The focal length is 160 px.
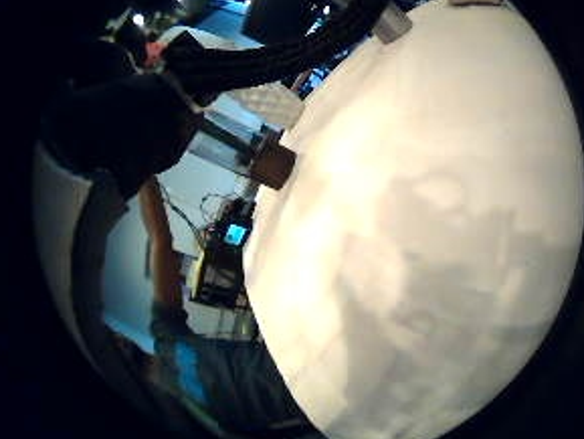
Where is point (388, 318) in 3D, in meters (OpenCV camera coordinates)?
(0.034, 0.037, 0.046)

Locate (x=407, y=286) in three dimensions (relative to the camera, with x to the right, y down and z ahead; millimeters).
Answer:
(40, 25, 45)

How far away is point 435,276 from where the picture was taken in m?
0.037

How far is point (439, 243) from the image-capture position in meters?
0.038

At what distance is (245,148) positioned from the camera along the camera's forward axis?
20.6cm

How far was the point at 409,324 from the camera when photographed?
1.52 inches

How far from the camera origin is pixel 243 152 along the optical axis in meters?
0.207

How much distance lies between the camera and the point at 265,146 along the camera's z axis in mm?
210

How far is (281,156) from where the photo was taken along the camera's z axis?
220 mm

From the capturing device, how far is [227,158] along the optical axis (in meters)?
0.211

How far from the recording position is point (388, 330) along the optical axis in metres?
0.043
